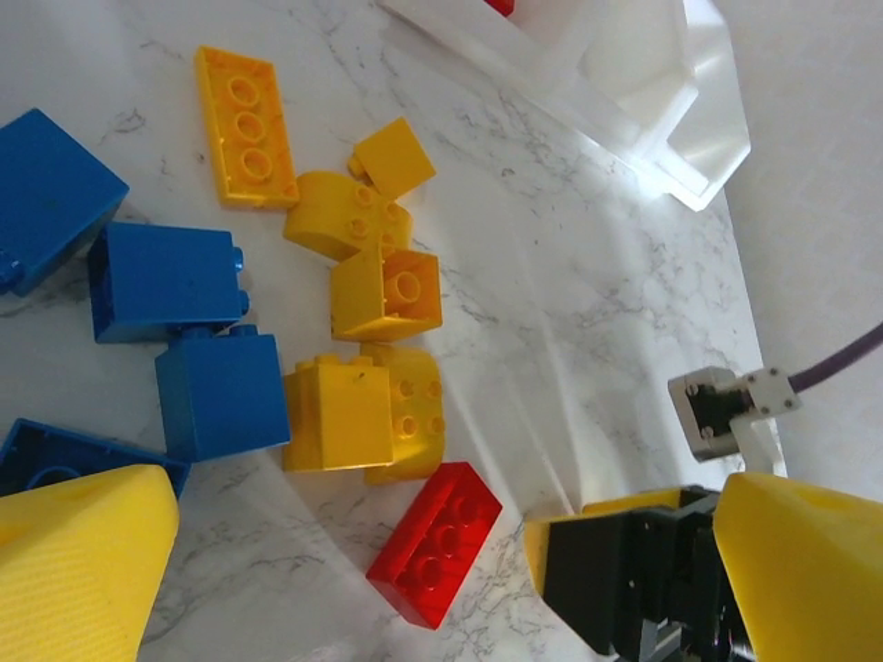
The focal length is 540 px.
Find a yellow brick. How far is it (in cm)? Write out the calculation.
Location: (341, 217)
Opposite edges: (298, 205), (410, 237)
Apparent size = √((410 − 298)² + (237 − 205)²) = 116 px
Actual size ≈ 5.5 cm
Distance from the camera = focal length × actual size ÷ apparent size = 540 × 5.5 ÷ 116 = 25.6 cm
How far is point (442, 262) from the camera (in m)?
0.297
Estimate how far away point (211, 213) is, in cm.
21.5
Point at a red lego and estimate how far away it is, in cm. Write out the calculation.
Location: (428, 557)
Opposite edges: (397, 609), (480, 479)
Apparent size = √((480 − 397)² + (609 − 479)²) = 154 px
Actual size ≈ 6.5 cm
Distance from the camera = focal length × actual size ÷ apparent size = 540 × 6.5 ÷ 154 = 22.8 cm
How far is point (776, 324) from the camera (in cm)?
65.0
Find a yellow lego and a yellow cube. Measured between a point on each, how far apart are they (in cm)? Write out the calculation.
Yellow lego: pixel (253, 166), depth ≈ 22.3 cm
Yellow cube: pixel (384, 293), depth ≈ 22.0 cm
Gap across the image ≈ 7.6 cm
Depth gap = 22.3 − 22.0 = 0.3 cm
Distance = √(gap across the image² + depth gap²) = √(7.6² + 0.3²) = 7.6 cm
